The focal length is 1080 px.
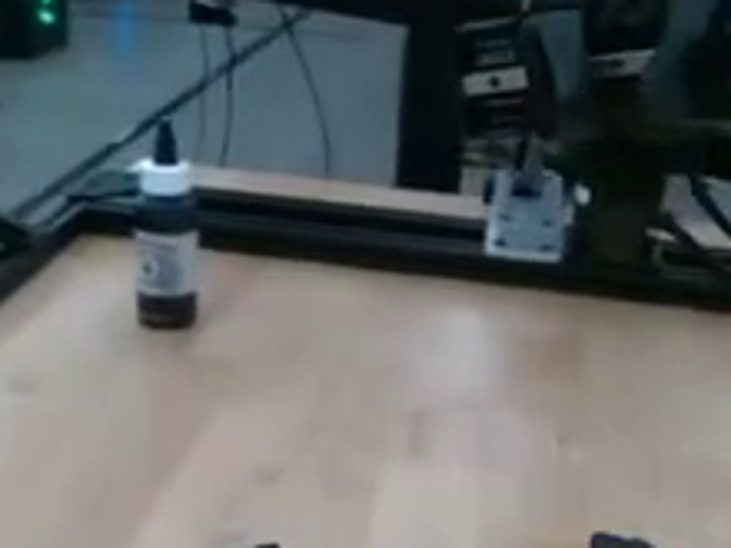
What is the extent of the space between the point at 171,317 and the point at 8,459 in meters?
0.15

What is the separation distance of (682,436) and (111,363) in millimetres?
303

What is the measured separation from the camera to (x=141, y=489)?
1.542ft

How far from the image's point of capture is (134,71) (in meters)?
4.70

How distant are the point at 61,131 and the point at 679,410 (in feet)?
11.71

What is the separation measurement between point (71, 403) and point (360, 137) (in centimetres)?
297.9

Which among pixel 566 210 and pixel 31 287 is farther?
pixel 566 210

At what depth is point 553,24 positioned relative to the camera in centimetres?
51.4

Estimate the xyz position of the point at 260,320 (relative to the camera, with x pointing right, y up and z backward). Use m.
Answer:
(-0.063, -0.029, -0.643)

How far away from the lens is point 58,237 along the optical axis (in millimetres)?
716

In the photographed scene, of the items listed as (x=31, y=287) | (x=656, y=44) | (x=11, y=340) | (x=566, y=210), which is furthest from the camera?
(x=566, y=210)

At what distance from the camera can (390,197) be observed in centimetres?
85.3

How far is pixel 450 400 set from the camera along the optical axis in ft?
1.86

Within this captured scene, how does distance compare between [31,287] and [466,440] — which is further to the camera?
[31,287]

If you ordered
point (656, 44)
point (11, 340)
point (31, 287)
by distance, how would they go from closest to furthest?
1. point (656, 44)
2. point (11, 340)
3. point (31, 287)

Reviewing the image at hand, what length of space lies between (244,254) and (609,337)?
0.820 feet

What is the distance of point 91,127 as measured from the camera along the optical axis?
3.93 m

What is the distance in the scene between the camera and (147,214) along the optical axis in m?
0.60

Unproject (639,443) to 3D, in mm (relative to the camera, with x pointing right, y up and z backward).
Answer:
(137, -85, -538)

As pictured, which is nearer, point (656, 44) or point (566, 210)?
point (656, 44)

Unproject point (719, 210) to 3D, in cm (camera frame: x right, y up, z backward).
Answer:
(22.7, 3.9, -70.6)

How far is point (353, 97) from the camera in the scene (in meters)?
3.90

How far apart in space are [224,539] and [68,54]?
15.906 ft
